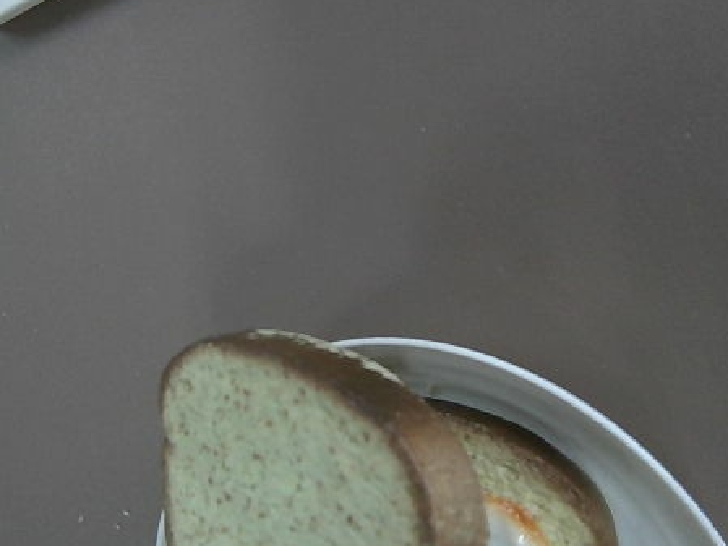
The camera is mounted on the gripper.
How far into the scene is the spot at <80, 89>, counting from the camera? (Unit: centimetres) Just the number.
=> 30.7
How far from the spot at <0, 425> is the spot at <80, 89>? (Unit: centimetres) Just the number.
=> 16.3
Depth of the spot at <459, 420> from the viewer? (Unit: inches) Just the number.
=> 8.7
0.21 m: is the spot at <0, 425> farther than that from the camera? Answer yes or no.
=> yes
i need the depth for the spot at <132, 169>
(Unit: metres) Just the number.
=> 0.298
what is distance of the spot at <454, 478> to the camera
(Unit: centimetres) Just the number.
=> 14.7
